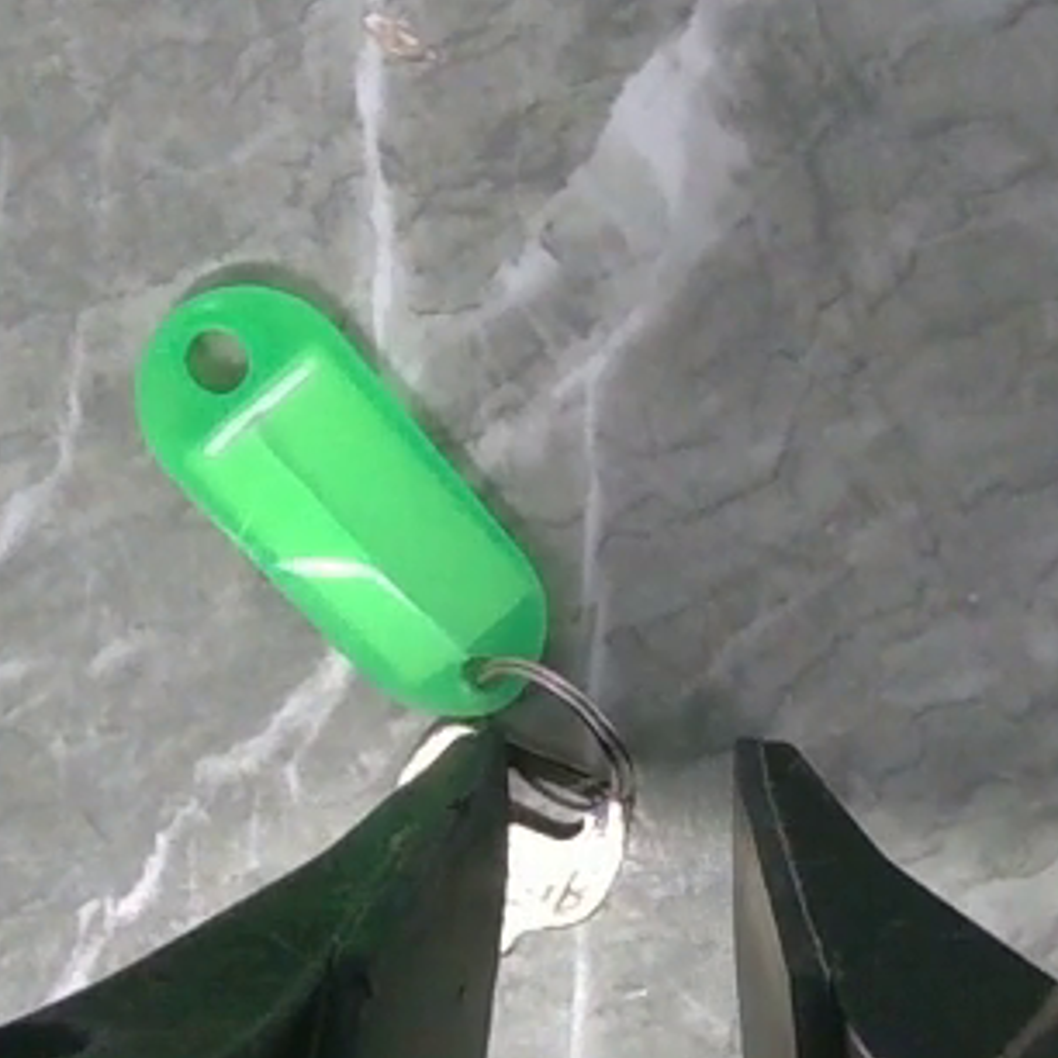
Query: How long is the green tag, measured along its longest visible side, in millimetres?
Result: Around 50 millimeters.
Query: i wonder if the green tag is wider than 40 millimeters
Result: No.
